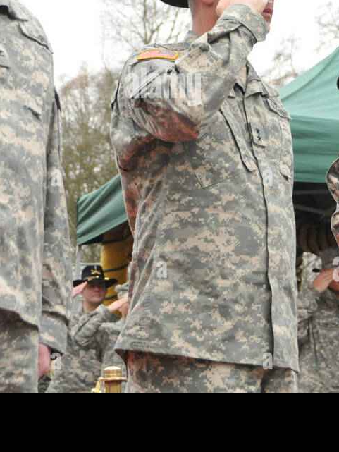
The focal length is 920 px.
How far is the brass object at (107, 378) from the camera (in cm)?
594.9
